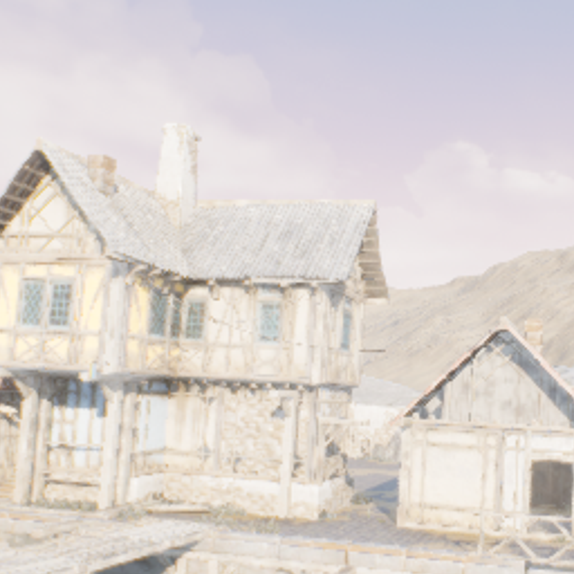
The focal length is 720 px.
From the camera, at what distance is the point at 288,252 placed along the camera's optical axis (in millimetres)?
22755

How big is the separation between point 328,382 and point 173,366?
186 inches

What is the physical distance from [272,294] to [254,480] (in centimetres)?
565

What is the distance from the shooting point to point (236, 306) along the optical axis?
22747 millimetres

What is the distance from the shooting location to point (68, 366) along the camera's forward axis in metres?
20.9

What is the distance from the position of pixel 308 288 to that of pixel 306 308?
61 centimetres

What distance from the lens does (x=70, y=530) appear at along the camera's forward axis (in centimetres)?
1965

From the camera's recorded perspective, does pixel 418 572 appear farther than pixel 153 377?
No

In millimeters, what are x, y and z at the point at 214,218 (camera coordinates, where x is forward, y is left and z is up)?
(25364, 2157, 2171)

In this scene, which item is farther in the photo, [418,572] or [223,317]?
[223,317]

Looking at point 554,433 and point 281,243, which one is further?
point 281,243

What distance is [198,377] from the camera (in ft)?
75.6

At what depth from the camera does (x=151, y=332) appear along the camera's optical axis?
2200 centimetres

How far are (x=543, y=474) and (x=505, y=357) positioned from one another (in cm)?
701

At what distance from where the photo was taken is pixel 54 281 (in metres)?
21.6

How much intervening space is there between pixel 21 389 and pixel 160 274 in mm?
5184

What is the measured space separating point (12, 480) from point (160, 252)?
8.84 m

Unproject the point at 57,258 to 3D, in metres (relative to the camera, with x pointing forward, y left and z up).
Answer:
(21.56, 5.92, 0.64)

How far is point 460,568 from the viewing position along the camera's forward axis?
15781 mm

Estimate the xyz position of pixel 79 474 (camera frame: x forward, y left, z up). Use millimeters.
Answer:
(22422, 5732, -5548)

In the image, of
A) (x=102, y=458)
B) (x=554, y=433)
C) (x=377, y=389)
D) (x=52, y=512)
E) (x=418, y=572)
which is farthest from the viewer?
(x=377, y=389)

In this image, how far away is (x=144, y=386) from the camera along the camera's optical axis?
22.7m

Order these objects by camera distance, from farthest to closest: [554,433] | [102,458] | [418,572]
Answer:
1. [102,458]
2. [554,433]
3. [418,572]
